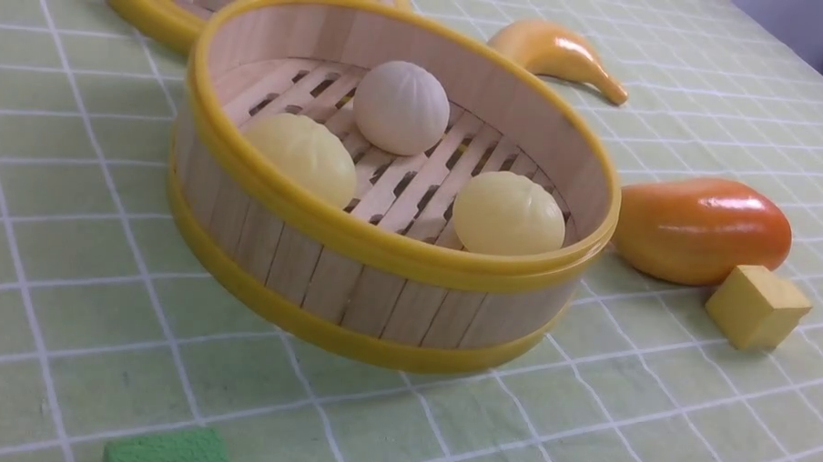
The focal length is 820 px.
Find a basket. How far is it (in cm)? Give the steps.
Pixel: (360, 276)
Edges: (185, 100), (579, 273)
Span in the image = sqrt((579 - 185)^2 + (273 - 100)^2) = 430 px
Actual span: about 18.7 cm
Depth = focal length * actual span / span in the image = 820 * 18.7 / 430 = 35.7 cm
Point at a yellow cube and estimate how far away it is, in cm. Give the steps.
Pixel: (756, 307)
Edges: (723, 281), (787, 335)
Span in the image = sqrt((787 - 723)^2 + (335 - 281)^2) = 84 px
Actual span: about 4.7 cm
Depth = focal length * actual span / span in the image = 820 * 4.7 / 84 = 45.9 cm
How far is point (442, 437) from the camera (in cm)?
34.6
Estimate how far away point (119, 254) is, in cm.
35.6
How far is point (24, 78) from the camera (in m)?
0.415
